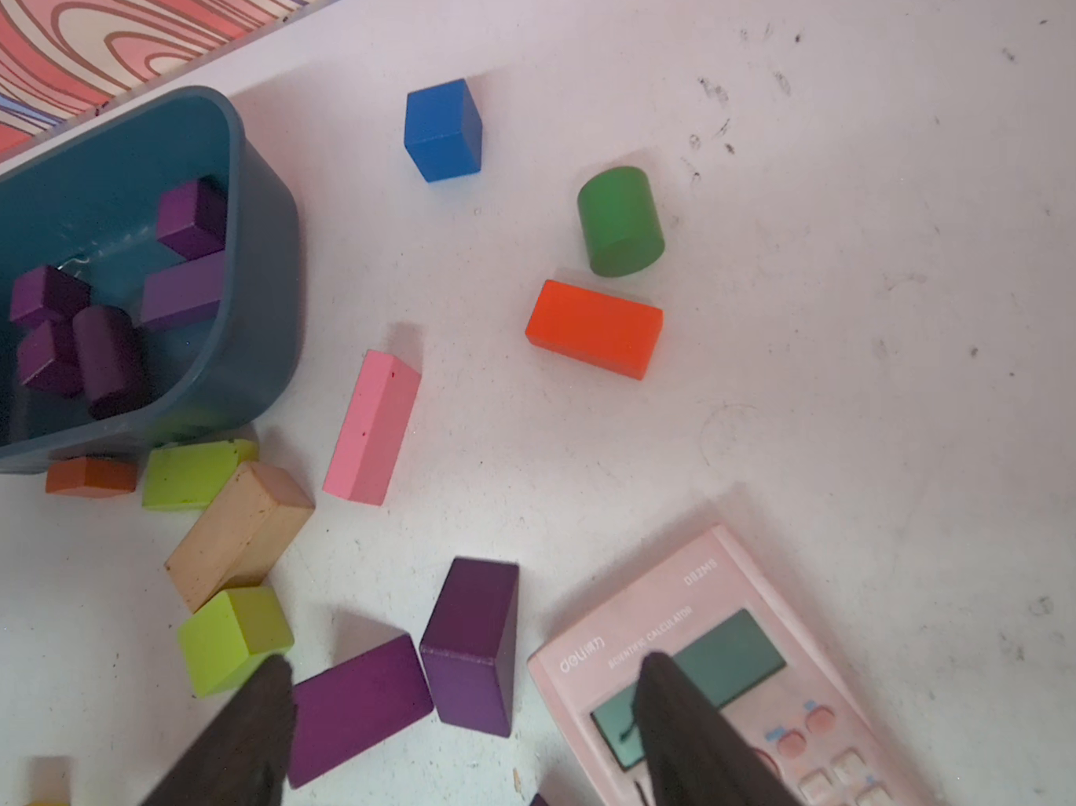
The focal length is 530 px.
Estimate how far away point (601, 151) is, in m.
0.25
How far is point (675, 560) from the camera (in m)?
0.18
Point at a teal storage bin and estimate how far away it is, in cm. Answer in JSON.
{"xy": [71, 210], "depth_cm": 33.3}
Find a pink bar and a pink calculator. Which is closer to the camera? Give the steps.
Pink bar: at (375, 426), depth ≈ 22.7 cm
Pink calculator: at (704, 609), depth ≈ 17.4 cm
Comparison: 17.4 < 22.7
Answer: pink calculator
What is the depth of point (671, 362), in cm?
21.5
